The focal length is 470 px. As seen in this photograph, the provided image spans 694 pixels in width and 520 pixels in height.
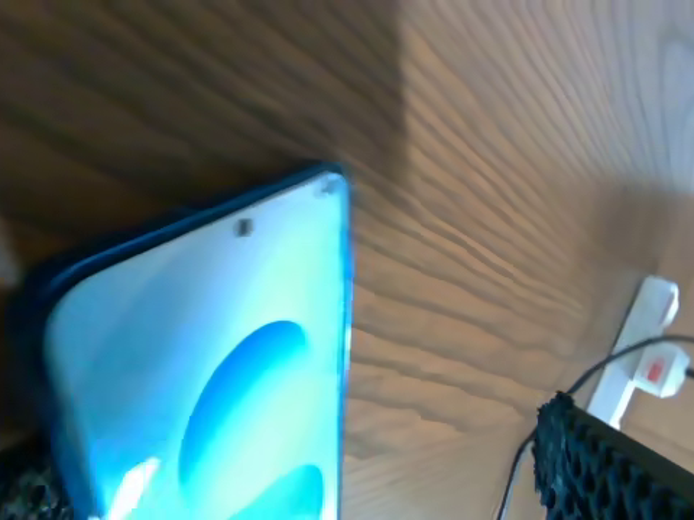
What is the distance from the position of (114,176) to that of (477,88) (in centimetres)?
11.5

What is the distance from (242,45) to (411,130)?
2.31 inches

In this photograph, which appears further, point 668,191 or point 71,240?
point 668,191

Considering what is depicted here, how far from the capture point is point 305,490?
0.132 metres

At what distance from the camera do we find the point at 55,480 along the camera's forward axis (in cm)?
7.2

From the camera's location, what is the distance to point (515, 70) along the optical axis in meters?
0.164

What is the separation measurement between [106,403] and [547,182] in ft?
0.652

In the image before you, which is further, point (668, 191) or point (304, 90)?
point (668, 191)

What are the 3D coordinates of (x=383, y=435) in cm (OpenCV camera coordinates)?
(1.4, 6.8, 18.2)

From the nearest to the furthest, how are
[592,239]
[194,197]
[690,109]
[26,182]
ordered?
[26,182]
[194,197]
[592,239]
[690,109]

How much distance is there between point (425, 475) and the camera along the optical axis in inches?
8.92

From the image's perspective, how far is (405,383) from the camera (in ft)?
0.590

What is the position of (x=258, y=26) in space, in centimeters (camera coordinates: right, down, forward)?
(-1.7, -4.5, 9.0)

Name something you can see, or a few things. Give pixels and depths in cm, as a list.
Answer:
- white socket (649,311): 45.5 cm

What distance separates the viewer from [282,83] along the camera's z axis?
0.099 metres

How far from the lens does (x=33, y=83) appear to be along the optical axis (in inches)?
2.67

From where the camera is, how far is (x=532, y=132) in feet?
0.618
